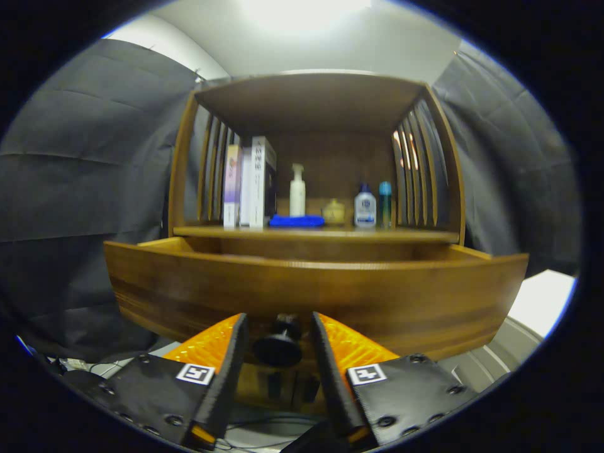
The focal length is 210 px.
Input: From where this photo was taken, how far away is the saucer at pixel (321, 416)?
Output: saucer not visible
Input: Give a pixel on the wooden drawer, and its distance along the optical axis in inches.
Output: (317, 295), 6.2 in
Input: Would you say the spot at pixel (273, 168) is behind the spot at pixel (136, 229), depth-wise, from the camera's view? Yes or no?
Output: no
Input: Distance of the small jar from the lens?
Output: 22.4 in
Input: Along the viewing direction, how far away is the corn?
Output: corn not found
Input: If you measured from the camera, would the white pump bottle or the spot at pixel (143, 281) be closer?
Output: the spot at pixel (143, 281)
